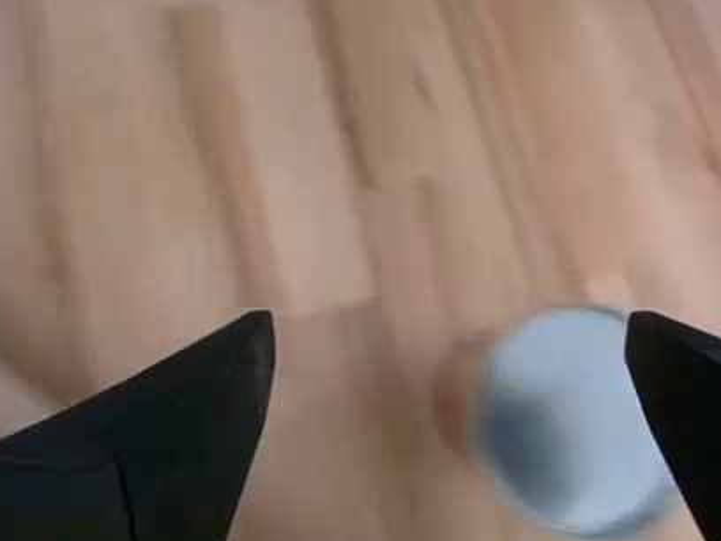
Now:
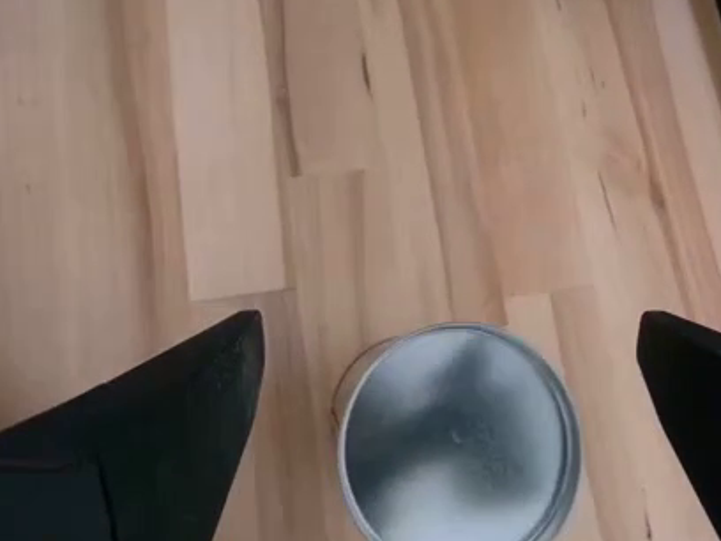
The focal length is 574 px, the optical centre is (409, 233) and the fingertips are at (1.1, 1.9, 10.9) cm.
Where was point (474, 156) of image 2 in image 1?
[534, 151]
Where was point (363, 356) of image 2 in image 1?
[455, 351]
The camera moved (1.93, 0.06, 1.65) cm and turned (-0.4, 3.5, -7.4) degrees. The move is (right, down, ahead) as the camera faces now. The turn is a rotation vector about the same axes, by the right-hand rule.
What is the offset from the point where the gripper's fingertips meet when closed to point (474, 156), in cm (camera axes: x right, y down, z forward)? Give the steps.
Match in image 1: (534, 151)
Lens distortion: small
Corrected for the turn = (534, 151) rotated by (0.4, -3.5, 7.4) degrees = (508, 162)
Parallax in x = 508 - 474 = 34 px
Pixels from centre = 508 - 409 = 99 px
Depth = (focal length · move right - pixels from centre · move ahead) / parallax = (574 · 1.93 - 99 · 1.65) / 34 = (1107.82 - 163.35) / 34 = 944.47 / 34 = 27.8 cm
Right of the camera = (x - centre x) · depth / focal length = (474 - 409) · 27.8 / 574 = 3.1 cm
Down from the camera = (y - centre y) · depth / focal length = (156 - 233) · 27.8 / 574 = -3.7 cm
From the fingertips = (right, down, depth) - fingertips = (3.1, -3.7, 27.8) - (1.1, 1.9, 10.9) = (2.0, -5.6, 16.9) cm
Would the fingertips close on that exact spot? no
